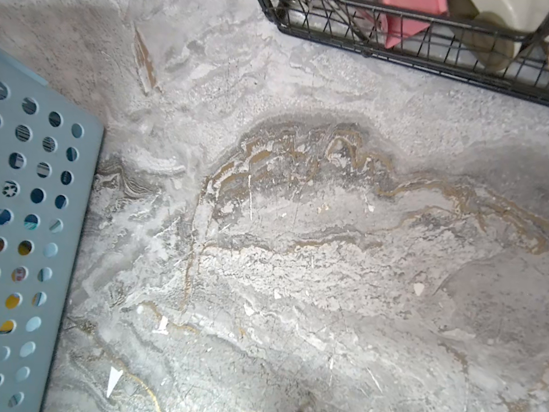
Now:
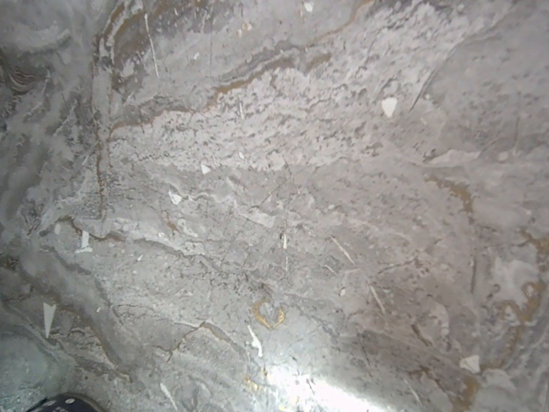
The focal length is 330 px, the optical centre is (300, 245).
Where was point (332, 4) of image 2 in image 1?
[387, 212]
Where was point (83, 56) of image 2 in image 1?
[192, 188]
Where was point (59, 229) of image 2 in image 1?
[141, 309]
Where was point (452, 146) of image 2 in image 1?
[458, 326]
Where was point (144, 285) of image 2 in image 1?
[209, 372]
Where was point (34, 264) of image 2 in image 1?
[110, 332]
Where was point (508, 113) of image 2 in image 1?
[495, 314]
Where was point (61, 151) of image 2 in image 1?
[157, 250]
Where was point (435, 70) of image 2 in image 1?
[451, 274]
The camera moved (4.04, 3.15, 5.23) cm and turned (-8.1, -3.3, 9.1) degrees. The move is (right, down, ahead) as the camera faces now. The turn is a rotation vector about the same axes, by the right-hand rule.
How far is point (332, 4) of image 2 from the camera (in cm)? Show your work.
Match in image 1: (387, 212)
Lens distortion: small, but non-square pixels can throw off triangulation
Depth ≈ 11.9 cm
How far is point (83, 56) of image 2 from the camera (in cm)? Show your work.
Match in image 1: (192, 188)
Lens distortion: small, but non-square pixels can throw off triangulation
Depth ≈ 16.0 cm
